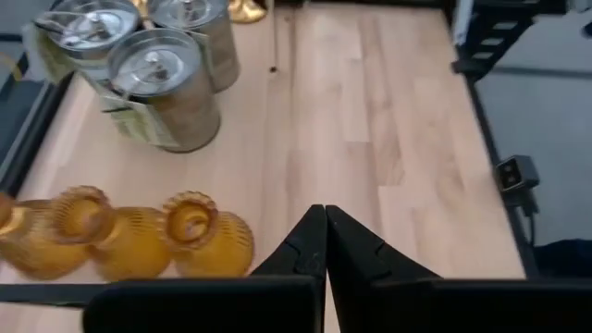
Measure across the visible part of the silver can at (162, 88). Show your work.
Physical span ≈ 11.3 cm
Opposite edges: (143, 31), (184, 151)
Span in the image = √((184 − 143)² + (151 − 31)²) = 127 px
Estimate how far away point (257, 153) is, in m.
0.31
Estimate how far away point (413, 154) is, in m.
0.50
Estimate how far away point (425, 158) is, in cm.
49.3
